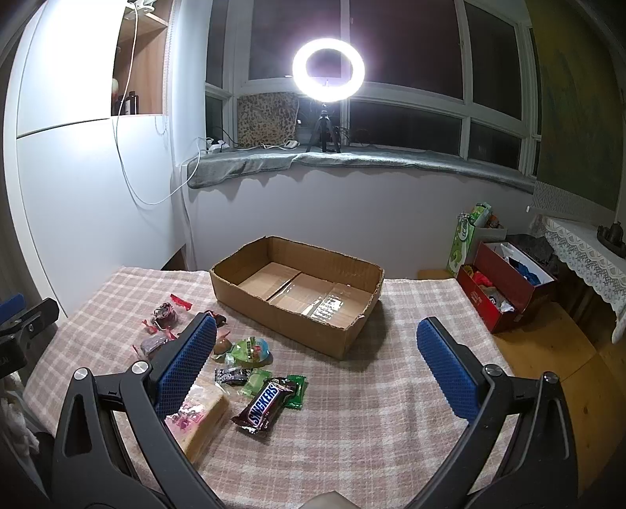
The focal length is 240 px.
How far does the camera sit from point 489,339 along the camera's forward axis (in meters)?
0.303

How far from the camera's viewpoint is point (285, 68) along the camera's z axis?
3.896 feet

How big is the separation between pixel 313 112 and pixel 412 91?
682 millimetres

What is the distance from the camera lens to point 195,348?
0.280 feet

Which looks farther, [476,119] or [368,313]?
[476,119]

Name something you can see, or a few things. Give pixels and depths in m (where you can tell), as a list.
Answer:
- lit ring light [328,69]
- checked tablecloth [392,393]: 0.255 m
- wrapped bread slice [203,424]: 0.187 m
- round green jelly cup [250,349]: 0.301 m
- green bag [467,239]: 0.798 m
- open-topped cardboard box [282,318]: 0.323 m

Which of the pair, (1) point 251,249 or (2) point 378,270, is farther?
(1) point 251,249

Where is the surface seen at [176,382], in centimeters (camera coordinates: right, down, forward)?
(-4.8, 4.6, 6.7)

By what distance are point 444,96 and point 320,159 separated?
4.070 ft

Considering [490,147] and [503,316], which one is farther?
[490,147]

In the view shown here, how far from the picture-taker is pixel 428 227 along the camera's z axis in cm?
87.2

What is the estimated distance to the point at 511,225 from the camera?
853mm

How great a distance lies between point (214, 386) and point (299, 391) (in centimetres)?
10.1

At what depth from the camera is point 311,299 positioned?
0.423m

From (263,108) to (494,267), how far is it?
4.725 ft

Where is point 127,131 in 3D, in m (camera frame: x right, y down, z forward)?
(-0.534, -0.347, 0.474)

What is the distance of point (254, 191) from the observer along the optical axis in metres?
0.821

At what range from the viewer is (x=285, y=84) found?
1211 millimetres
